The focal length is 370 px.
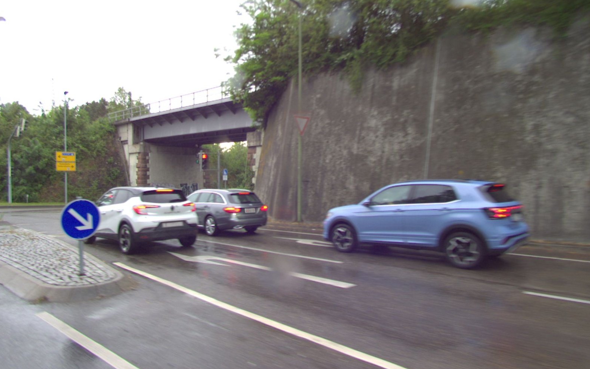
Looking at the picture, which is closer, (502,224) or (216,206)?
(502,224)

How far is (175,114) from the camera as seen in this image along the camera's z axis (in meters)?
34.0

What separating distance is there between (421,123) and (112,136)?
3861 cm

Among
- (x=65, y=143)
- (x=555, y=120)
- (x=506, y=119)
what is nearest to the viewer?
(x=555, y=120)

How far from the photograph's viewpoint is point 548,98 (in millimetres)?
9487

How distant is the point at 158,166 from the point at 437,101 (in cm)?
3449

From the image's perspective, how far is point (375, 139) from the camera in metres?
12.5

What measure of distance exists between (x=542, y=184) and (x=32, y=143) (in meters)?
38.8

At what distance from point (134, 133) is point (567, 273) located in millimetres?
39576

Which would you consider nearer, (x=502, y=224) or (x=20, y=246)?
(x=502, y=224)

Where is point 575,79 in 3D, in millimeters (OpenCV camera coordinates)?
(6535, -2380, 9239)

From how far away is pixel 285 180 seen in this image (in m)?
14.9

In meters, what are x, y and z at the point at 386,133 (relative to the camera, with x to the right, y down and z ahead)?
(2.93, -1.60, 12.22)

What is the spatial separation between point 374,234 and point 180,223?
173 inches

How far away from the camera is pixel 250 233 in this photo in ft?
40.5

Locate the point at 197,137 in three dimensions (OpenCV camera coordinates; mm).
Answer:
(-10060, -4695, 37795)

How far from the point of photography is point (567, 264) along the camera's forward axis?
876cm

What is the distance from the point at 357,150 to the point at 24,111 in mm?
48895

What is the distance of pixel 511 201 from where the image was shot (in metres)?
6.80

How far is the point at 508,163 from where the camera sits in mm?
9783

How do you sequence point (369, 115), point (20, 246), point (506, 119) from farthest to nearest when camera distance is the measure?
point (369, 115) > point (506, 119) > point (20, 246)

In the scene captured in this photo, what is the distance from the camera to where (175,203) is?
8.45 m

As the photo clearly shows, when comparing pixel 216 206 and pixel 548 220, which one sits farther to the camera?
pixel 216 206
